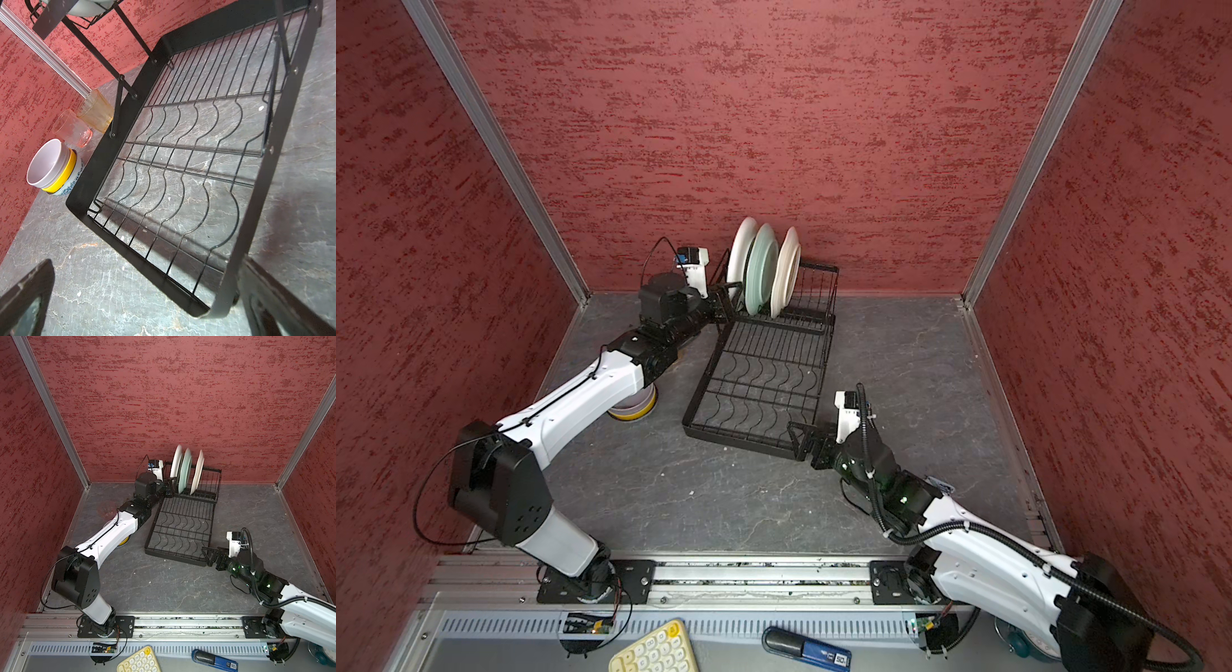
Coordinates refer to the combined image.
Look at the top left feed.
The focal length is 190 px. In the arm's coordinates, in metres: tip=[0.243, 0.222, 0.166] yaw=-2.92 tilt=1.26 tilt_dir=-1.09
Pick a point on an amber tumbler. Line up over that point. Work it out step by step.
Amber tumbler: pixel (96, 112)
Spot straight below the gripper: (216, 293)
Offset right in the picture ≈ -0.192 m
Offset up in the picture ≈ 0.360 m
Picture right, in the arm's axes = (cos(yaw), sin(yaw)) = (cos(-2.92), sin(-2.92)) = (-0.976, -0.220)
Picture up, in the arm's axes = (-sin(yaw), cos(yaw)) = (0.220, -0.976)
Move = offset right × picture right + offset up × picture up = -0.192 × (-0.976, -0.220) + 0.360 × (0.220, -0.976) = (0.267, -0.309) m
Goal = tip + move = (0.243, 0.222) + (0.267, -0.309) = (0.510, -0.087) m
Distance to move = √(0.267² + (-0.309)²) = 0.408 m
Lined up before the move (within 0.02 m)? 0.408 ≥ 0.02, so no
